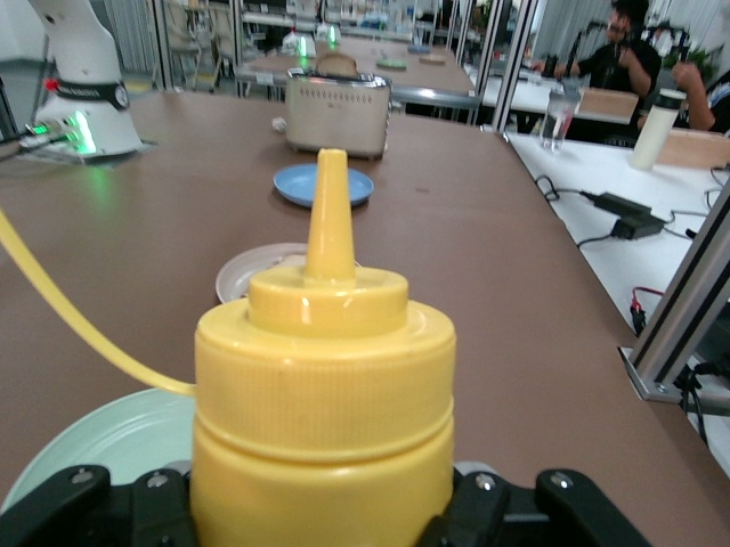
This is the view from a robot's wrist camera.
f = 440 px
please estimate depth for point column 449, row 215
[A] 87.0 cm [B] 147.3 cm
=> A
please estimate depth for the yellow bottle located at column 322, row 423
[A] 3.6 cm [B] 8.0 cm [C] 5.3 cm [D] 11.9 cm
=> B
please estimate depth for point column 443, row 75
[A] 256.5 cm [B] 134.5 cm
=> A
